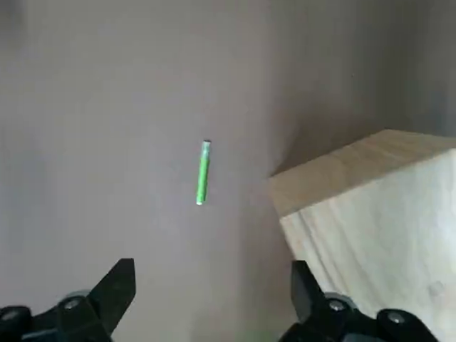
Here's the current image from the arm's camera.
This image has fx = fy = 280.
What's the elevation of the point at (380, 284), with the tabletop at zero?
Its height is 8.3 inches.
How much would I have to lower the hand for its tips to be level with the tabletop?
I'd estimate 16.2 inches.
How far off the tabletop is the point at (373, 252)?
It's 8.3 inches up.
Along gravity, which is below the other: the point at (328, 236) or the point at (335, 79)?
The point at (335, 79) is lower.
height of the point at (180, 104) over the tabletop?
Its height is 0.0 inches.
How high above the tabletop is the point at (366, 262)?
Its height is 8.3 inches.
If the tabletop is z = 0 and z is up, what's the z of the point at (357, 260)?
Its height is 8.3 inches.
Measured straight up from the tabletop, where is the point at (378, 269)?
Its height is 8.3 inches.
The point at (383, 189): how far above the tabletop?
Its height is 8.3 inches.
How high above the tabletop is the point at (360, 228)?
Its height is 8.3 inches.
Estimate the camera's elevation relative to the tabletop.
The camera is at 21.7 inches.
